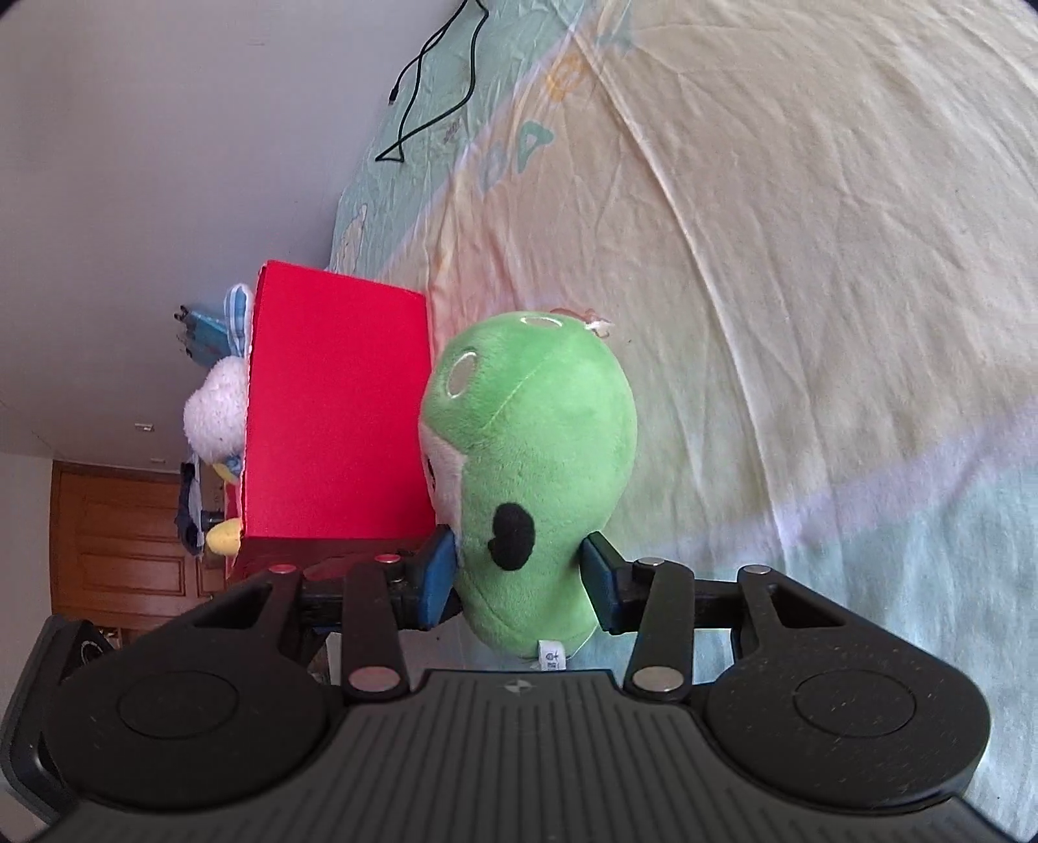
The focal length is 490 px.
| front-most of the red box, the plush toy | plush toy |
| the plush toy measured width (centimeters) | 5.6 |
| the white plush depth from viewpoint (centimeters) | 24.9 |
